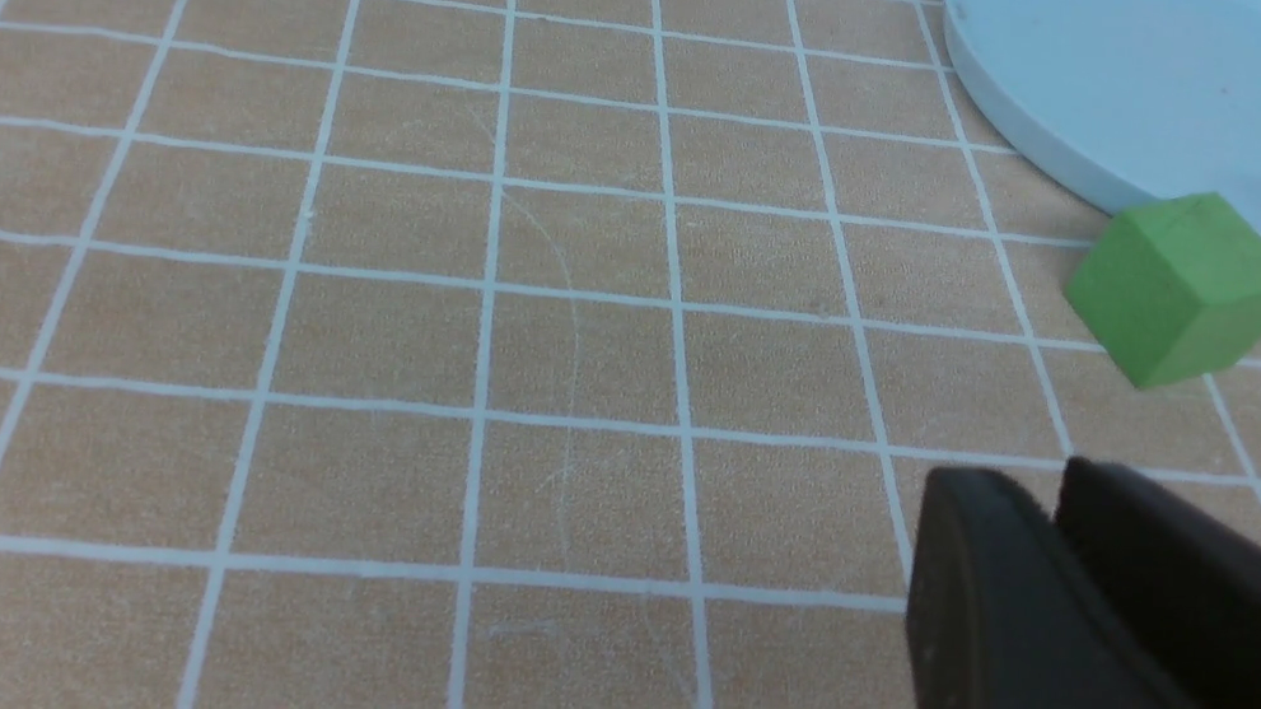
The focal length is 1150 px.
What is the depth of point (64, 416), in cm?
23.9
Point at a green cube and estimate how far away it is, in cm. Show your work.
Position in the image: (1180, 287)
Endpoints: (1111, 355), (1245, 220)
Size in pixels = √((1245 - 1111)² + (355 - 220)²) = 190 px
Real size ≈ 4.7 cm
Distance = focal length × real size / size in pixels = 1150 × 4.7 / 190 = 28.4 cm
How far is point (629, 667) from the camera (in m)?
0.223
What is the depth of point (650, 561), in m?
0.239
